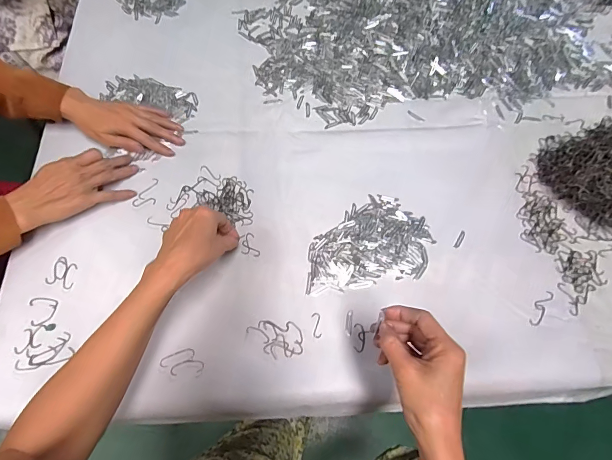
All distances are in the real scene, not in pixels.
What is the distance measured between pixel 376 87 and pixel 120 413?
2.121ft

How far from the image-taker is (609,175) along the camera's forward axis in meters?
0.535

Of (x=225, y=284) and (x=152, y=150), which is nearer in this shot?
(x=225, y=284)

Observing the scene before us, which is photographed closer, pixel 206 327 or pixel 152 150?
pixel 206 327

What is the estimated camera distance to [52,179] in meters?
0.486

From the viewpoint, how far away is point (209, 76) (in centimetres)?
67.4

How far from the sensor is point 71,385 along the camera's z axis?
0.309 m

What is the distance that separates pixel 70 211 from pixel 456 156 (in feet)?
1.980

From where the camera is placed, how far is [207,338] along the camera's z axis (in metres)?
0.460

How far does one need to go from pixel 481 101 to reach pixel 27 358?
2.663 feet

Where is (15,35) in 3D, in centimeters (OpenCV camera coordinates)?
(-67.7, -45.3, 82.6)

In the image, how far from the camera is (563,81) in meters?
0.731

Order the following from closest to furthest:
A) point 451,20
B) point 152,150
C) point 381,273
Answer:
point 381,273, point 152,150, point 451,20

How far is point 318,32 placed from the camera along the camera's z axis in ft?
2.377

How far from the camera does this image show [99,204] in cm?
52.5

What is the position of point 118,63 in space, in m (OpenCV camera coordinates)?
(-0.354, -0.311, 0.676)

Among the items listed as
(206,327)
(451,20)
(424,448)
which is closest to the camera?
(424,448)

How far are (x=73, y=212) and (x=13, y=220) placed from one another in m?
0.070

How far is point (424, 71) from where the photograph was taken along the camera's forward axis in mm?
698

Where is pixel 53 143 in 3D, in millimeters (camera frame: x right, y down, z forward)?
(-417, -142, 582)

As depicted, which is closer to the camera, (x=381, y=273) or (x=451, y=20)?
(x=381, y=273)

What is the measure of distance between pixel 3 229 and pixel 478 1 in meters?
0.909

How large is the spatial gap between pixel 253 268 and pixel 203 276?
0.069 meters
